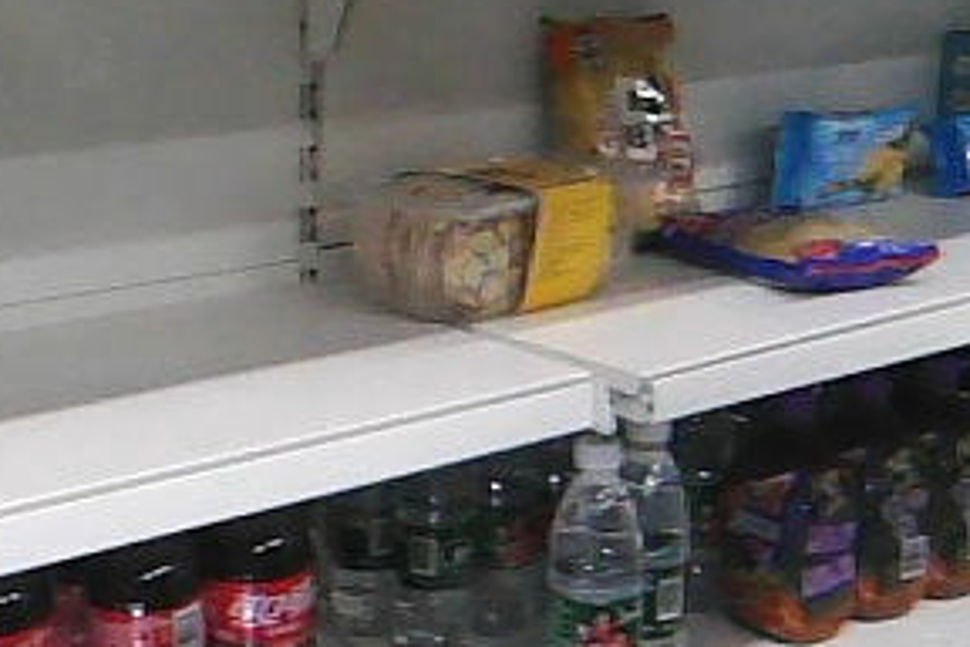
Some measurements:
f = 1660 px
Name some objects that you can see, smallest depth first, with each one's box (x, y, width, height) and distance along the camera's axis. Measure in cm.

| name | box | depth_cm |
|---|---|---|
| packaged bread loaf | [354, 158, 262, 162] | 112.7 |
| clear water bottle | [472, 448, 77, 189] | 135.6 |
| blue snack bag | [771, 108, 145, 101] | 146.5 |

